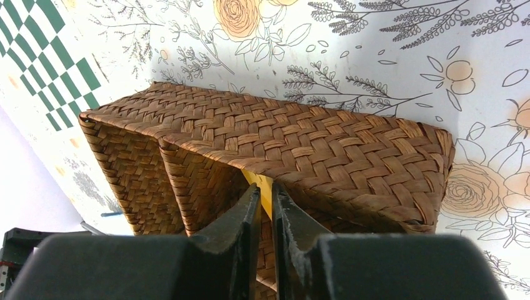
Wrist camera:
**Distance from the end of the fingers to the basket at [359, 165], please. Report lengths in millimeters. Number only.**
52

